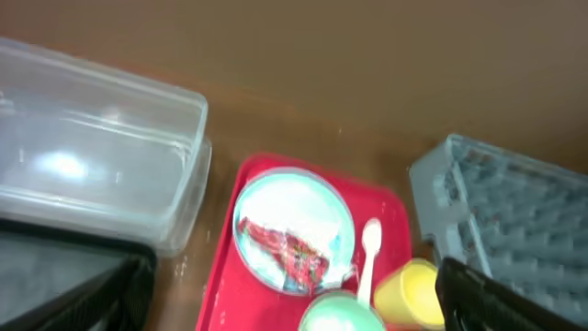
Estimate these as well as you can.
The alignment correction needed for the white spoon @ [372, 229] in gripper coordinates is 13 cm to the right and 23 cm down.
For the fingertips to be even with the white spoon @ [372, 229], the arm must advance 32 cm.
